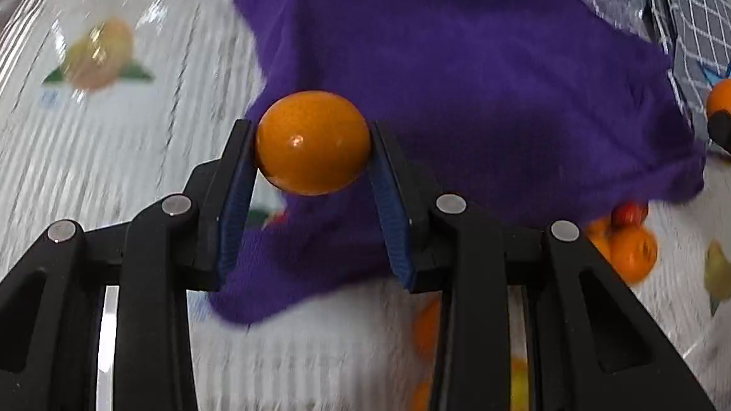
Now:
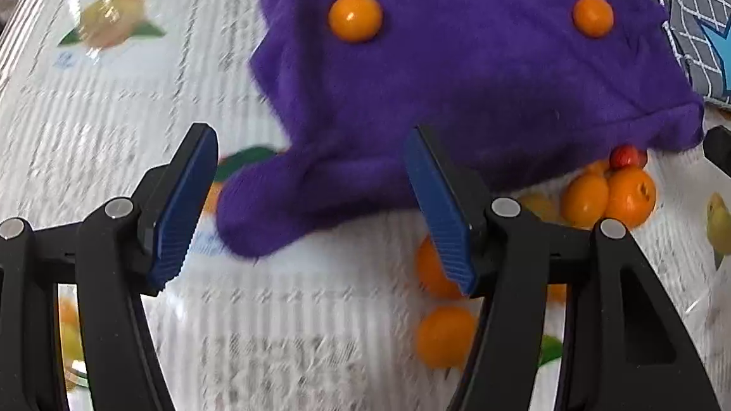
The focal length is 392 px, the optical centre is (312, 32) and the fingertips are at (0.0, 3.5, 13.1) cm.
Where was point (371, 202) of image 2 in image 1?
[369, 268]
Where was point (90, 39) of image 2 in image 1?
[75, 79]
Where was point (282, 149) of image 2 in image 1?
[277, 211]
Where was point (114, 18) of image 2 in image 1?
[101, 58]
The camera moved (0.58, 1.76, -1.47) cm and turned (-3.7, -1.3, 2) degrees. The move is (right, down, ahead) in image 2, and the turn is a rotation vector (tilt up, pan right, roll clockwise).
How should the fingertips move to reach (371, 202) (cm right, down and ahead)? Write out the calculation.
In image 1: (369, 268)
Lens distortion: too large to triangulate
Depth by eye ≈ 18.4 cm
Right of the camera ≈ 3.0 cm
Down from the camera ≈ 8.7 cm
From the fingertips = (right, down, depth) − fingertips = (3.0, 8.7, 18.4) − (0.0, 3.5, 13.1) = (3.0, 5.2, 5.3) cm
Would the fingertips close on that exact spot? no
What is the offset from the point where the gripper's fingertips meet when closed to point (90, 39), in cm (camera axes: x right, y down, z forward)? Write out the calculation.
In image 1: (75, 79)
Lens distortion: too large to triangulate
Depth by eye ≈ 25.5 cm
Right of the camera ≈ -16.3 cm
Down from the camera ≈ 0.5 cm
From the fingertips = (right, down, depth) − fingertips = (-16.3, 0.5, 25.5) − (0.0, 3.5, 13.1) = (-16.3, -3.0, 12.4) cm
Would the fingertips close on that exact spot? no
